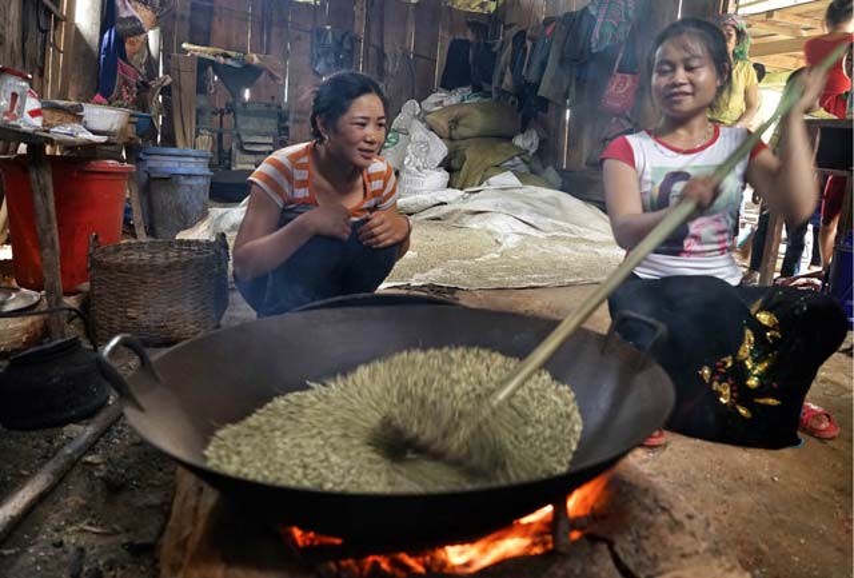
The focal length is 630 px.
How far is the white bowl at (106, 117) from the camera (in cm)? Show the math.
Endpoints: (82, 115), (128, 121)
Real span ≈ 26.0 cm
Span in the image = √((128 - 82)² + (121 - 115)²) = 46 px
Depth = focal length × real span / span in the image = 630 × 26.0 / 46 = 356.1 cm
